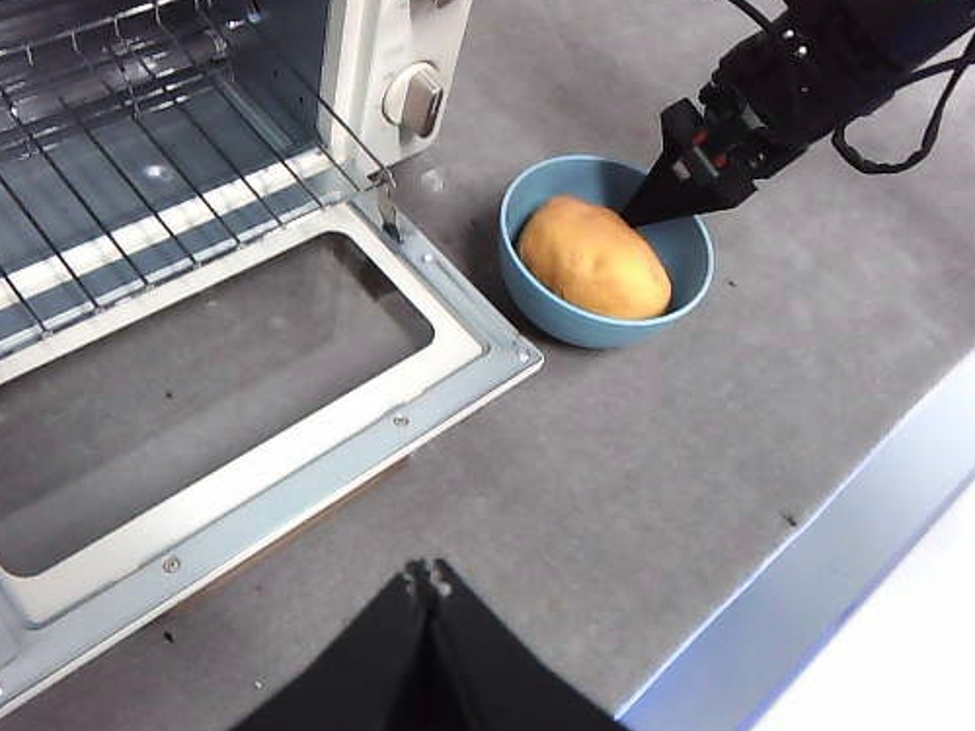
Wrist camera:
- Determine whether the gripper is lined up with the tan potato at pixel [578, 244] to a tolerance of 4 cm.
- no
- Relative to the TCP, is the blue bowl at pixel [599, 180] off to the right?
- yes
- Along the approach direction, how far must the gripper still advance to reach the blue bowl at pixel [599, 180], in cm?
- approximately 42.8 cm
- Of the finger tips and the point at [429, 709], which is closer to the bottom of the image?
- the point at [429, 709]
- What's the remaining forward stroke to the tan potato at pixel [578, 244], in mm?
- approximately 370 mm
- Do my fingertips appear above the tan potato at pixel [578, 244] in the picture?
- no
